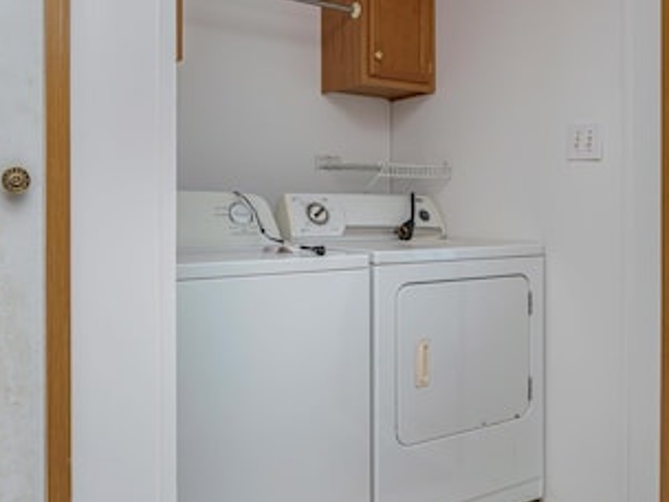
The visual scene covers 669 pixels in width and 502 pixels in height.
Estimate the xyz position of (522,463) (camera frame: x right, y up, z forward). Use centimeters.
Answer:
(70, -77, 234)

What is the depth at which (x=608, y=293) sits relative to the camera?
211 cm

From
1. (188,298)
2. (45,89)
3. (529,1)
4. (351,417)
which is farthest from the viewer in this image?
(529,1)

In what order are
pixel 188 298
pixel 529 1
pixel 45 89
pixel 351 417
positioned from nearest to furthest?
pixel 45 89
pixel 188 298
pixel 351 417
pixel 529 1

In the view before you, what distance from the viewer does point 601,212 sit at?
2.11 m

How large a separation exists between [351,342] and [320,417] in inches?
9.3

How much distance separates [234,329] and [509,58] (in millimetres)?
1559

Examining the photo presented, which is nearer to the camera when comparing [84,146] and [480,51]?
[84,146]

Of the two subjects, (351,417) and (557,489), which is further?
(557,489)

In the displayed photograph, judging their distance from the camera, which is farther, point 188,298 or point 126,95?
point 188,298

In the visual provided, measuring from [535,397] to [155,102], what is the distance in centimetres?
187

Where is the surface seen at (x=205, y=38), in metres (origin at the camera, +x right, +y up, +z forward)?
(-0.53, 0.88, 2.40)

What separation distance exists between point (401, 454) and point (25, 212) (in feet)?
4.76

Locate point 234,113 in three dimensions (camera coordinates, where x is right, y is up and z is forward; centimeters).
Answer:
(-43, 59, 251)

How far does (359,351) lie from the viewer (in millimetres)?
1920

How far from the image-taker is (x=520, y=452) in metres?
2.33

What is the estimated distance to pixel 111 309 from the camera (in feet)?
3.58

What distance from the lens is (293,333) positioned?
1.79 meters

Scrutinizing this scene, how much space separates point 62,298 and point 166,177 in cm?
28

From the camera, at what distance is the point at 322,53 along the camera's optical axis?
271cm

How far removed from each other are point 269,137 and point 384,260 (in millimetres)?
971

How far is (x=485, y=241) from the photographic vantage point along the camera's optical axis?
243 cm

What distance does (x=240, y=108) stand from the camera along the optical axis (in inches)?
99.6
